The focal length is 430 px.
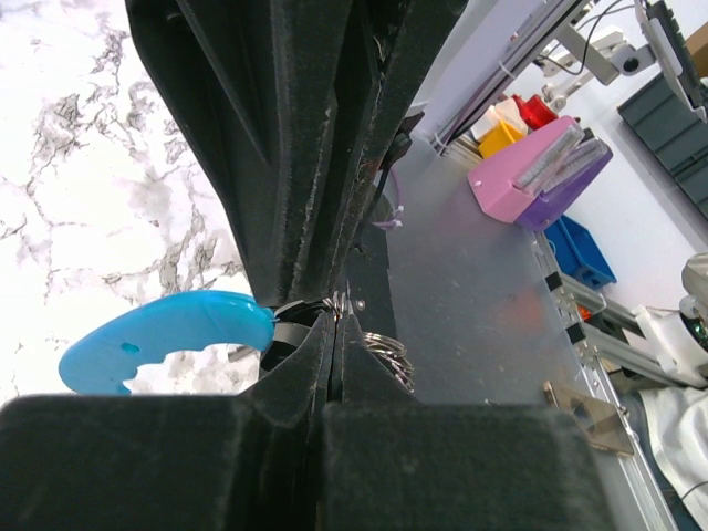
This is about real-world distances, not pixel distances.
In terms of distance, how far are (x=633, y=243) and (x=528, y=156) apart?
1945mm

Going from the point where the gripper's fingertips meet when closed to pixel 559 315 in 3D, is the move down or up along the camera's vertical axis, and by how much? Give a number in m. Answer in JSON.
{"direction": "down", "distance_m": 0.059}

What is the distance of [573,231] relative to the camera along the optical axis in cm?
240.9

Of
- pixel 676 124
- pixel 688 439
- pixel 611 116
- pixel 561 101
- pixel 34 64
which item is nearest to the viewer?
pixel 34 64

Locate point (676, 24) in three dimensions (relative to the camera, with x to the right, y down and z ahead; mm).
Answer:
(406, -312, 545)

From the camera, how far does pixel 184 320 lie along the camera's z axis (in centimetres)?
13.0

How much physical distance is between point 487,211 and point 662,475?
21.89 inches

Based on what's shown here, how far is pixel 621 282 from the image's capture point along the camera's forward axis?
229.8 centimetres

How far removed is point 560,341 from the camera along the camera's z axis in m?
0.690

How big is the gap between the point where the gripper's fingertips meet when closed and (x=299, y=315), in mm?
16

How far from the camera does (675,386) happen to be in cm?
84.6

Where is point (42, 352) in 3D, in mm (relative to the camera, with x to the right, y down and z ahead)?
(-196, 51, 267)

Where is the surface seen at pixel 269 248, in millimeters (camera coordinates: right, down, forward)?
(-20, -5, 98)

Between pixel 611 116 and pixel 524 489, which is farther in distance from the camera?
pixel 611 116

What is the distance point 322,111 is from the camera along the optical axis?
0.082 m

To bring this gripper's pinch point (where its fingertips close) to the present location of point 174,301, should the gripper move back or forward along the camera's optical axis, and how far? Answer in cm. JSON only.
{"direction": "back", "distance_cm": 2.3}

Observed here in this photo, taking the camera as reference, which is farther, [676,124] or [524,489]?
[676,124]

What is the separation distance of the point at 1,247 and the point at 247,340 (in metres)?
0.253

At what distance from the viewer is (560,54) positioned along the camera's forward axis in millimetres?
1243

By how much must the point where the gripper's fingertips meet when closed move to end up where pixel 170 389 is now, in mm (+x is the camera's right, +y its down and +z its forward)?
(-123, 64, 151)

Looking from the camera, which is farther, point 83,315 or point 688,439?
point 688,439

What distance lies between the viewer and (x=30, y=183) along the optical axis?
32.4 centimetres

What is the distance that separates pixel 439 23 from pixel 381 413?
0.081 metres

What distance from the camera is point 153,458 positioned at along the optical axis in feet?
0.103

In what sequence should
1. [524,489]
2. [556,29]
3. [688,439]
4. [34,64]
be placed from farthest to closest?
[688,439] > [556,29] > [34,64] > [524,489]

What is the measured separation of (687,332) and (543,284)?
1.056 feet

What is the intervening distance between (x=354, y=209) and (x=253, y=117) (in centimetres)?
3.0
